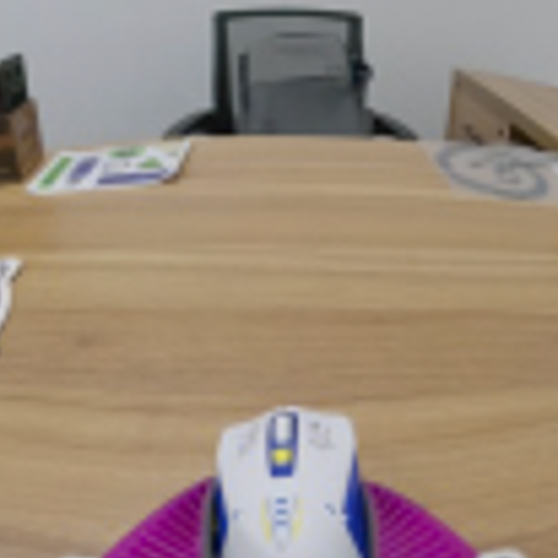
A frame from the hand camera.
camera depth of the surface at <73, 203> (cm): 50.4
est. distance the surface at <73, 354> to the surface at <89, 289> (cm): 7.6
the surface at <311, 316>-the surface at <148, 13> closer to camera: surface at <311, 316>
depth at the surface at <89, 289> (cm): 36.7
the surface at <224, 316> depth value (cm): 33.9
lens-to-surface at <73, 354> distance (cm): 30.6
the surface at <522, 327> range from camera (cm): 32.7
